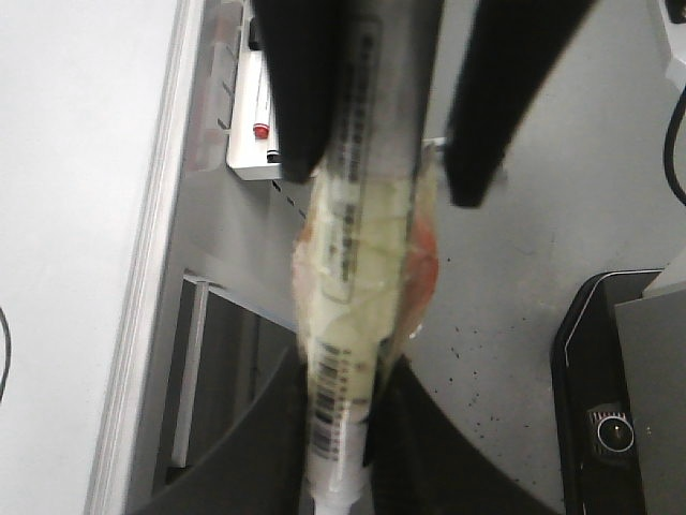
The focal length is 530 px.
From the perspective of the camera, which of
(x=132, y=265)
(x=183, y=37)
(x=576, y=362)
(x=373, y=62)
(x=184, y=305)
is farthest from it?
(x=576, y=362)

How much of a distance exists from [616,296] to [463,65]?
92.1 centimetres

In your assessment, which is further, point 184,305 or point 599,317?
point 599,317

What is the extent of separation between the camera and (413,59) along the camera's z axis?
0.074 meters

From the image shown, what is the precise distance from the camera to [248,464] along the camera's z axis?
0.070 m

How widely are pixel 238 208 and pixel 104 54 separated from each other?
0.641 ft

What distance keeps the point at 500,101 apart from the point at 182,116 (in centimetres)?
30.0

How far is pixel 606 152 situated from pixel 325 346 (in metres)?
1.152

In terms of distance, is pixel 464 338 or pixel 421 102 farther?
pixel 464 338

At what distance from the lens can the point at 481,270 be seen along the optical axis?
1.066m

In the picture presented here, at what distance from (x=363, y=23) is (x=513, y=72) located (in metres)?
0.021

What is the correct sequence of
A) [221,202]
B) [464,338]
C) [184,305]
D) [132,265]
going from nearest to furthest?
1. [132,265]
2. [184,305]
3. [221,202]
4. [464,338]

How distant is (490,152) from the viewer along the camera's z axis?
7.6cm

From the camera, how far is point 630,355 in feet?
2.416

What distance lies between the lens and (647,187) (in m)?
1.044

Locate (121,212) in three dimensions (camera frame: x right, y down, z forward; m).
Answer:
(-0.126, -0.013, 0.301)

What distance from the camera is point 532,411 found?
3.097ft

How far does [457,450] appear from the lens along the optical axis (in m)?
0.077

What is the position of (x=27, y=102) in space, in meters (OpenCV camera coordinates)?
(-0.166, -0.070, 0.280)

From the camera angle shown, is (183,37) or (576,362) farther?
(576,362)

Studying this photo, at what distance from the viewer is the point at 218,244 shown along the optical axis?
44.1cm

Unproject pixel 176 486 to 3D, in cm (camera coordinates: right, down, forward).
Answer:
(-2.0, 3.0, 6.5)
